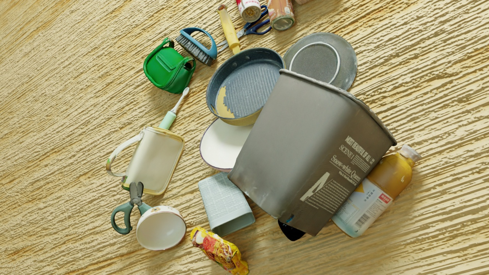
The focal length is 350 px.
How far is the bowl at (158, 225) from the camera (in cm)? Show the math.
Edges: (136, 228), (186, 228)
Physical size across the view: about 11.8 cm
Apparent size = 186 - 136 = 50 px
Distance from the camera = focal length * physical size / apparent size = 350 * 11.8 / 50 = 82.6 cm
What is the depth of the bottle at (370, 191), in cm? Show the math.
Edges: (414, 150), (343, 232)
Physical size across the view: about 19.6 cm
Apparent size = sqrt((414 - 343)^2 + (232 - 150)^2) = 108 px
Distance from the camera = focal length * physical size / apparent size = 350 * 19.6 / 108 = 63.5 cm
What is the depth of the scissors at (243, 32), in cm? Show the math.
Edges: (218, 53), (267, 10)
Physical size across the view: about 16.6 cm
Apparent size = sqrt((267 - 218)^2 + (53 - 10)^2) = 65 px
Distance from the camera = focal length * physical size / apparent size = 350 * 16.6 / 65 = 89.4 cm
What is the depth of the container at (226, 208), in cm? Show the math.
Edges: (211, 176), (235, 231)
Physical size across the view: about 13.0 cm
Apparent size = sqrt((235 - 211)^2 + (231 - 176)^2) = 60 px
Distance from the camera = focal length * physical size / apparent size = 350 * 13.0 / 60 = 75.8 cm
